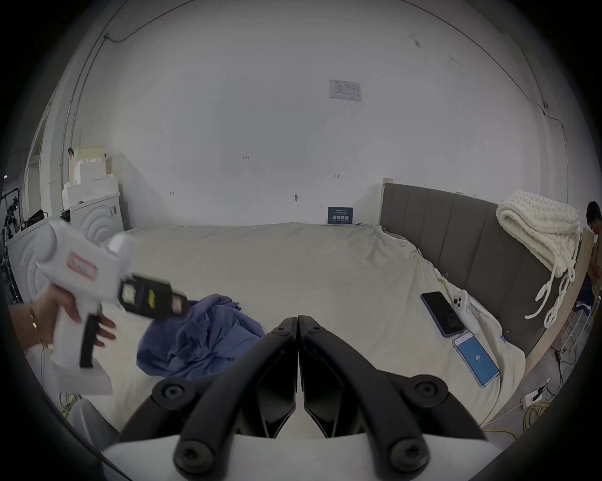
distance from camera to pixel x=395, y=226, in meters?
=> 0.906 meters
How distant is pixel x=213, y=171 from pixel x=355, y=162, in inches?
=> 39.1 inches
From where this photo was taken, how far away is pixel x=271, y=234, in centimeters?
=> 96.7 centimeters
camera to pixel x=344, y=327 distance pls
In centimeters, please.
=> 37.1 centimeters
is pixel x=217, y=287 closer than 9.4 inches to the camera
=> No
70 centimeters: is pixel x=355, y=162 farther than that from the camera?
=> Yes
